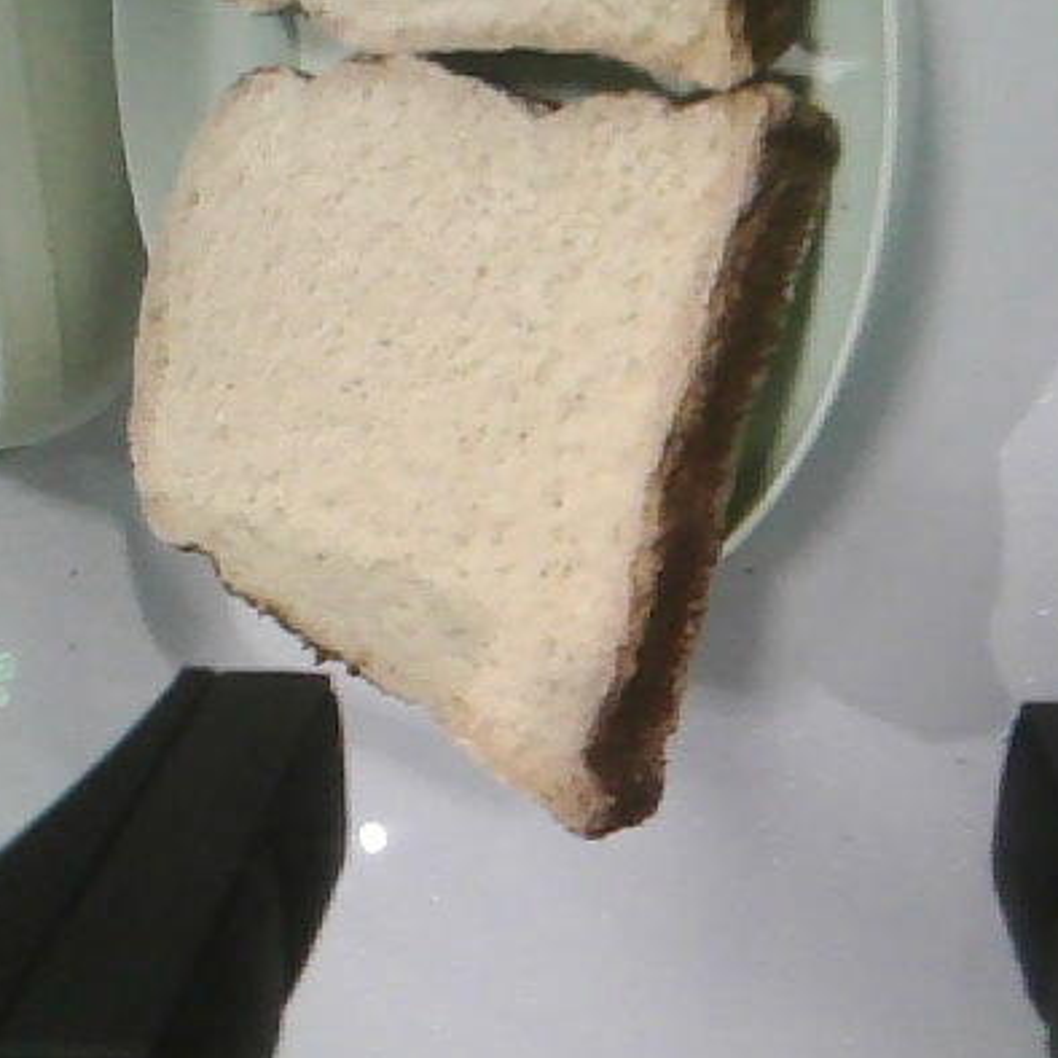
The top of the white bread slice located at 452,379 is 5 cm above the table.
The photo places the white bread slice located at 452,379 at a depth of 21 cm.
